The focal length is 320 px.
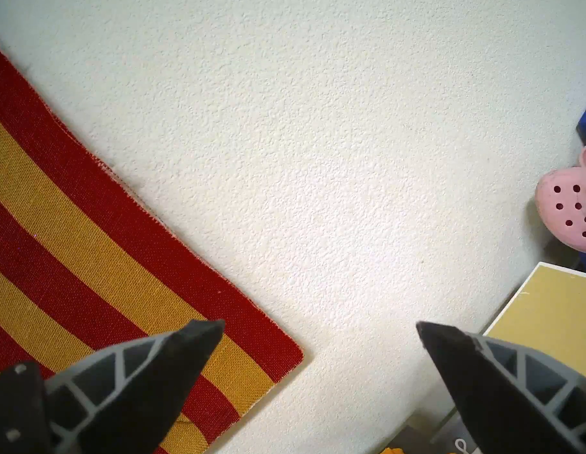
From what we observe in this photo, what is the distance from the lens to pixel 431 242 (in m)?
0.362

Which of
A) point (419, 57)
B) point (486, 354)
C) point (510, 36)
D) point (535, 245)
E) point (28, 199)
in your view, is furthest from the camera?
point (535, 245)

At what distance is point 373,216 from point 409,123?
0.111 m

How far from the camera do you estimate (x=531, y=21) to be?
0.354m

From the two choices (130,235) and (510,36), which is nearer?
(130,235)

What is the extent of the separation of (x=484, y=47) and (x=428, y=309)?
334mm

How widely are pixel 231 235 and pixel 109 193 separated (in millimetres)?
113

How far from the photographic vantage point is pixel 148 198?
290mm

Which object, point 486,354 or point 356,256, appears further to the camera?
point 356,256

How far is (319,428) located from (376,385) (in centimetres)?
9.1

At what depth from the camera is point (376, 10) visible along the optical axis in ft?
1.018

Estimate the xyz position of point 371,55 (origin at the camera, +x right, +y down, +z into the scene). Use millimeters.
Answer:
(80, -180, 316)

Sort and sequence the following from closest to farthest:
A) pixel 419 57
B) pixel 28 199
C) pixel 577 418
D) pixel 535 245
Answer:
pixel 577 418
pixel 28 199
pixel 419 57
pixel 535 245

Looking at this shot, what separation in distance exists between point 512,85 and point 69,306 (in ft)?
1.847

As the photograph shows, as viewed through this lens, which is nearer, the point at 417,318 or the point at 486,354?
the point at 486,354

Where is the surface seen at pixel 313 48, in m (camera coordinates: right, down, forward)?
(0.019, -0.176, 0.303)

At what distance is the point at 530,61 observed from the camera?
14.21 inches

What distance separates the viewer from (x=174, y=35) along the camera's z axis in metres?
0.275

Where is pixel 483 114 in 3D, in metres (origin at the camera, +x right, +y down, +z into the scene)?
(0.231, -0.141, 0.355)

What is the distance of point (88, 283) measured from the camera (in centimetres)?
28.2

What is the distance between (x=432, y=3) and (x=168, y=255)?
0.391 m

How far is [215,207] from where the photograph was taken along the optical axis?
0.304m

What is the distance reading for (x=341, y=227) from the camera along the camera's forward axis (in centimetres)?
33.5
